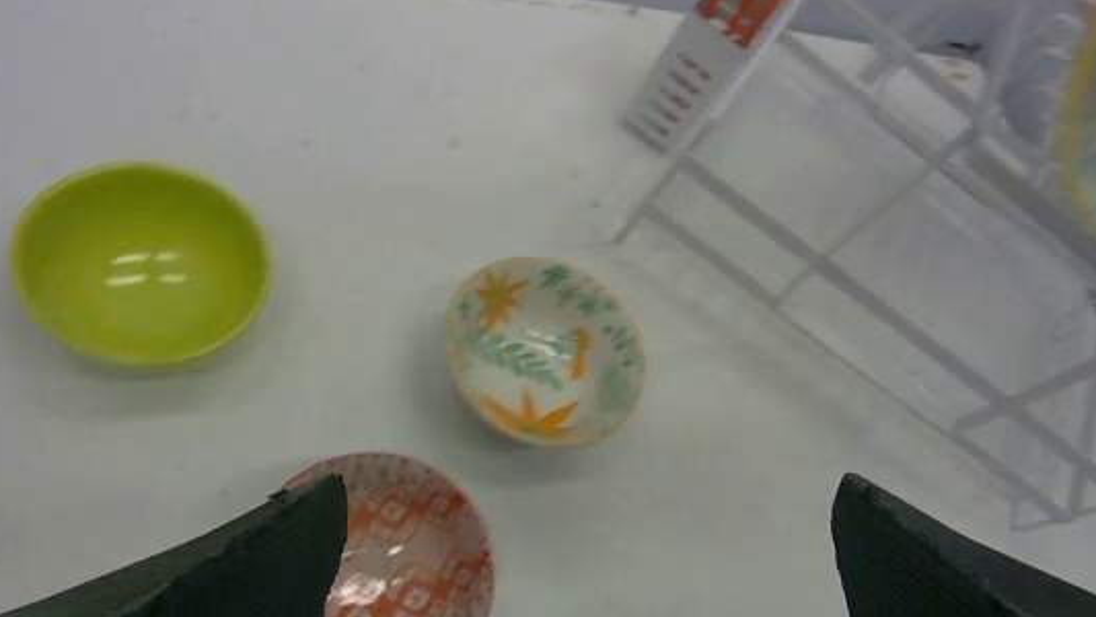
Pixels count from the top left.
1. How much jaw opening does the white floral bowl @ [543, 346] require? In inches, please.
I'd say 4.5 in.
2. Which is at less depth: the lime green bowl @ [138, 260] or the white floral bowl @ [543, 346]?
The lime green bowl is in front.
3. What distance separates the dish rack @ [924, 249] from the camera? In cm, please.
It's about 72.2 cm away.
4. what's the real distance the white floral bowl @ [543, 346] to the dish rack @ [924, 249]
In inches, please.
The distance is about 15.7 in.
